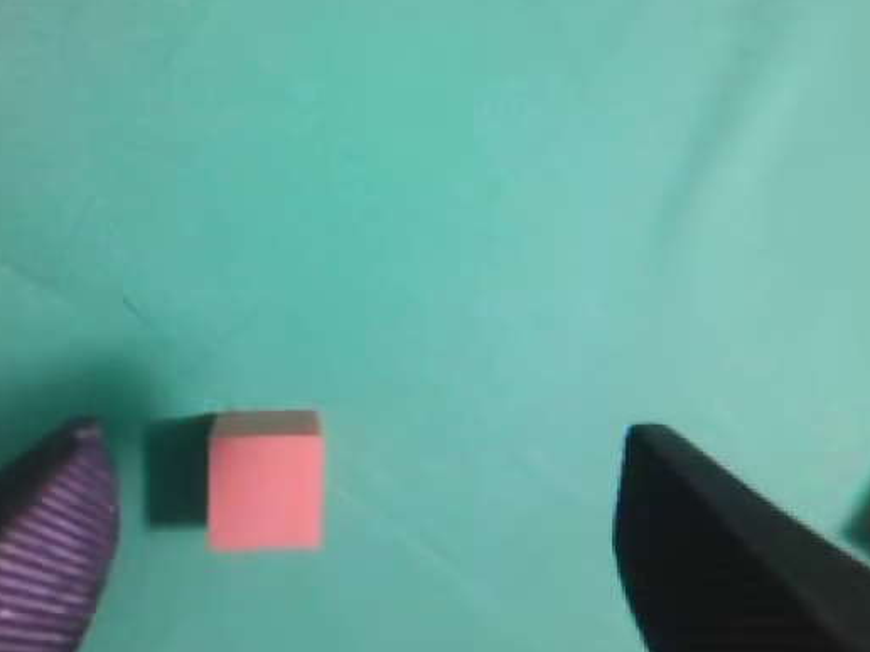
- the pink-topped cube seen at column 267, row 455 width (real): 3cm
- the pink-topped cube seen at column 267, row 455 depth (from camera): 22cm
